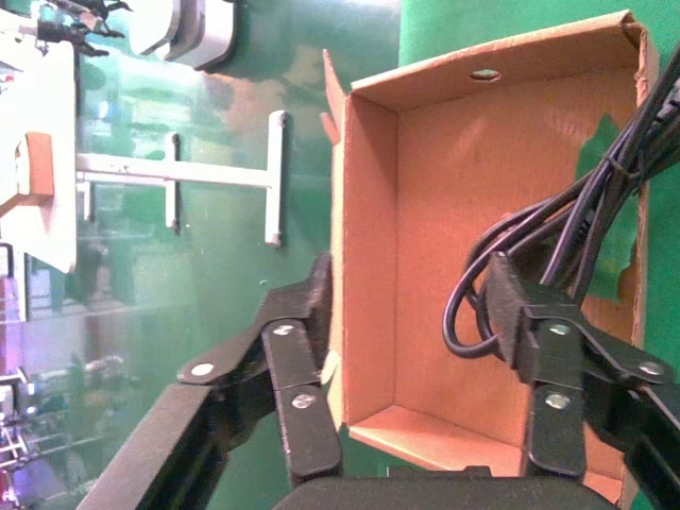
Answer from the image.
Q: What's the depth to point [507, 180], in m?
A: Looks like 0.273 meters.
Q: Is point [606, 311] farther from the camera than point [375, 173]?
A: No
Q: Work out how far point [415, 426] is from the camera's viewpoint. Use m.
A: I'd say 0.317 meters.
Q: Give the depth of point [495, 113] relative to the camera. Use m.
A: That's 0.275 meters.
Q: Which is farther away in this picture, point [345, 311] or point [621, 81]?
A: I think point [345, 311].
